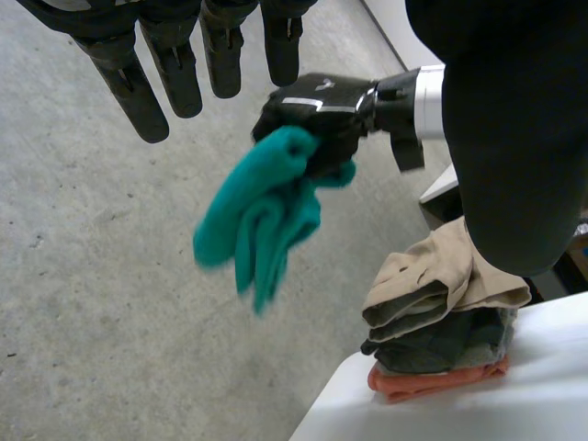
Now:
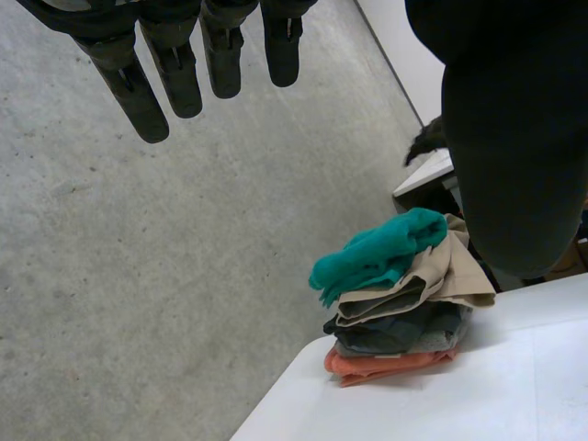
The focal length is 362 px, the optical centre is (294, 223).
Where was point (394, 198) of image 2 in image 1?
[421, 205]
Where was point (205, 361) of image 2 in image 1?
[246, 381]
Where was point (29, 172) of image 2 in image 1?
[73, 202]
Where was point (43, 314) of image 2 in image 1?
[92, 340]
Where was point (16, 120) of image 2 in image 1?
[59, 154]
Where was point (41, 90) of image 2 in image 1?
[80, 123]
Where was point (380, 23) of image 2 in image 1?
[395, 30]
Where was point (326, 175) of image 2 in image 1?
[352, 186]
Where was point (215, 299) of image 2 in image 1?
[252, 317]
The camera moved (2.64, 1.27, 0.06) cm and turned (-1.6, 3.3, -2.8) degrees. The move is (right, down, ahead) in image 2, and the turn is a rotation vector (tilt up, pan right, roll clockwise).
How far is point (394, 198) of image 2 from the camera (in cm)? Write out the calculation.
Match in image 1: (421, 205)
Lens distortion: small
Corrected for the turn = (421, 205) rotated by (1.6, -3.3, 2.8) degrees = (399, 201)
Disparity in x = 399 − 394 = 5 px, too small to triangulate
Estimated depth ≈ 174.8 cm
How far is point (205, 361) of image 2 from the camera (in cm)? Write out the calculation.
Match in image 1: (246, 381)
Lens distortion: small
Corrected for the turn = (246, 381) rotated by (1.6, -3.3, 2.8) degrees = (218, 368)
Disparity in x = 218 − 205 = 13 px
Pixels from centre = 218 − 294 = -76 px
Depth = (focal length × move right − pixels from centre × move ahead) / disparity = (362 × 2.64 − (-76) × 0.06) / 13 = (955.68 − (-4.56)) / 13 = 960.24 / 13 = 73.9 cm
